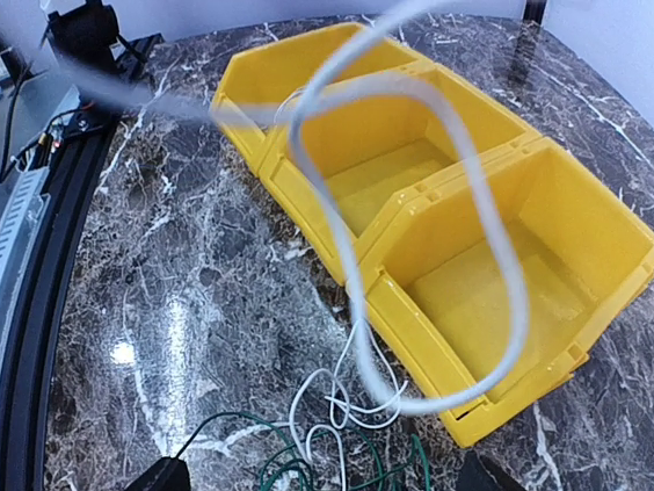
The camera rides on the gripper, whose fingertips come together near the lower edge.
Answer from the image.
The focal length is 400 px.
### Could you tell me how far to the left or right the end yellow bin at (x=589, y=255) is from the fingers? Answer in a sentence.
My estimate is 196 millimeters to the right.

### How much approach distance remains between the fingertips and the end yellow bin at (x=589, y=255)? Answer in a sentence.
I'd say 169 millimeters.

